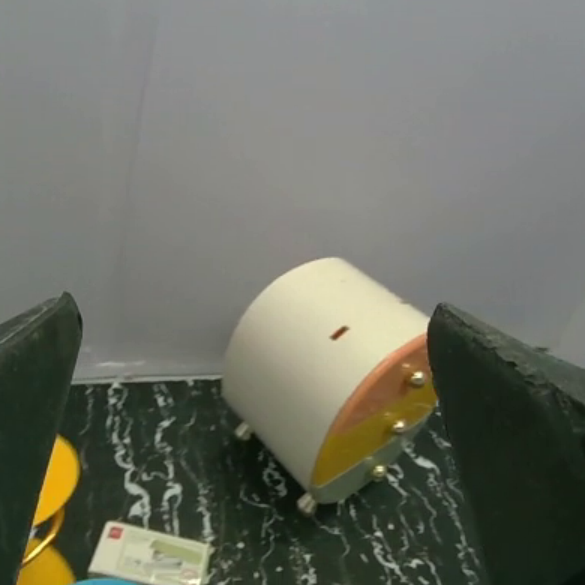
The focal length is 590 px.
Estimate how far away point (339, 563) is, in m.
0.656
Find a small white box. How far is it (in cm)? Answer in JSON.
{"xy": [159, 561], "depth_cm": 58.5}
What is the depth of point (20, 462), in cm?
11.3
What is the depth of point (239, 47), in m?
0.657
